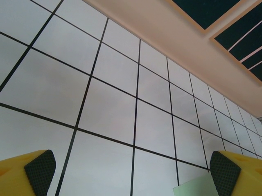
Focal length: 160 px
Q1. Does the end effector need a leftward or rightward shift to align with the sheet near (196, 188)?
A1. Right, that's it.

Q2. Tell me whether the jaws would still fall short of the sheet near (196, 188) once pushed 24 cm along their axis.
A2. No.

